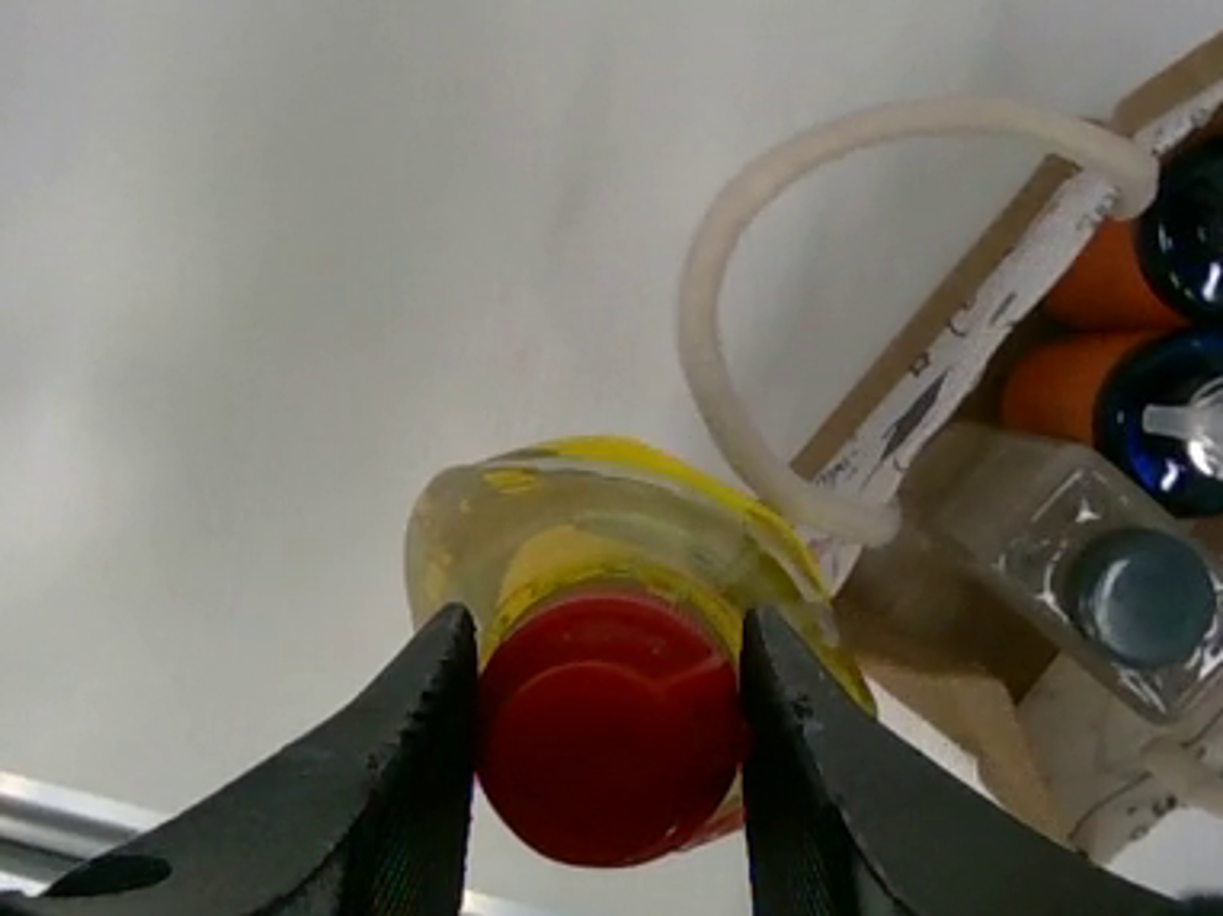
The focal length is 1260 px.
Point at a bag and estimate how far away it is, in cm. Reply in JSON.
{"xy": [1093, 773], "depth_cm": 38.6}
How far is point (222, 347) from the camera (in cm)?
50.4
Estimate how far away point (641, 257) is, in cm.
49.4
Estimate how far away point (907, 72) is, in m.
0.484
